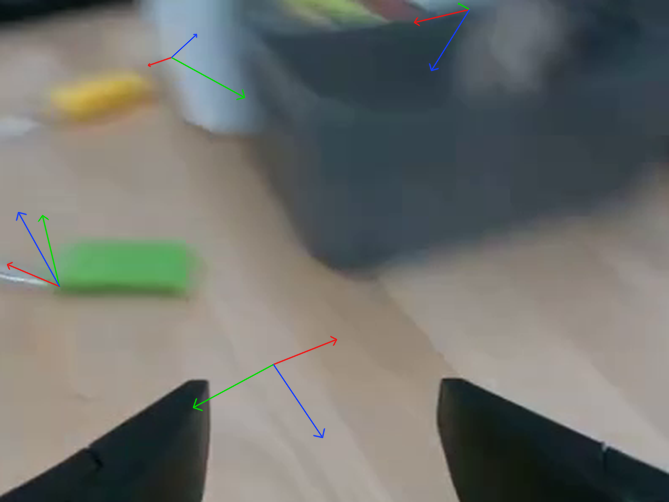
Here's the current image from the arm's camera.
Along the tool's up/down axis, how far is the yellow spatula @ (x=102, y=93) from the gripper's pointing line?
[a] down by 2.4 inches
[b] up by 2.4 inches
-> b
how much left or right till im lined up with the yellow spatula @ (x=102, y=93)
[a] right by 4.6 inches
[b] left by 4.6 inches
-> b
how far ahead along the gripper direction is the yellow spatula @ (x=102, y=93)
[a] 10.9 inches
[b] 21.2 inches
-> a
